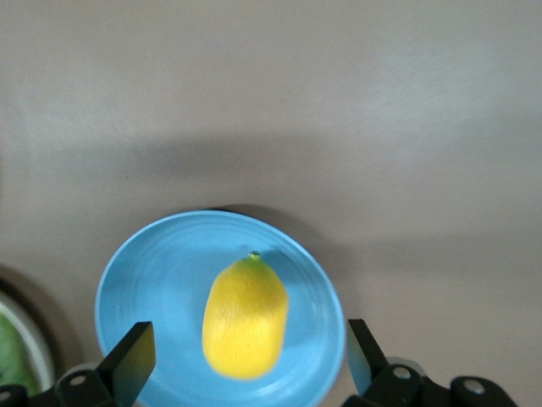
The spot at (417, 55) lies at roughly 22.1cm from the camera.
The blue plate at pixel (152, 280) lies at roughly 26.9cm from the camera.
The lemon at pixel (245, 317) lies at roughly 21.0cm from the camera.
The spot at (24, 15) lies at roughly 24.4cm from the camera.
